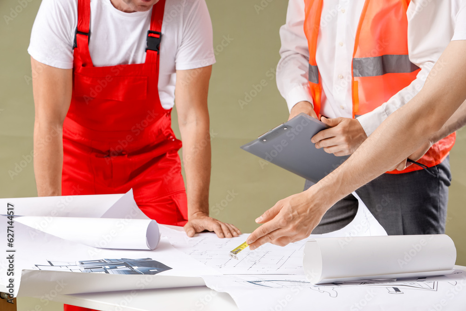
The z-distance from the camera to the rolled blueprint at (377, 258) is 5 ft.
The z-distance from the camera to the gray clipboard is 7 ft.
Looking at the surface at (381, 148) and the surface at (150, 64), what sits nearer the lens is the surface at (381, 148).
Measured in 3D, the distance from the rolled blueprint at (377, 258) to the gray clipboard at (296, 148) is 2 ft.
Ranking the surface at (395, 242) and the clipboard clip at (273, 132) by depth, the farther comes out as the clipboard clip at (273, 132).
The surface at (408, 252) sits 5 ft from the camera.
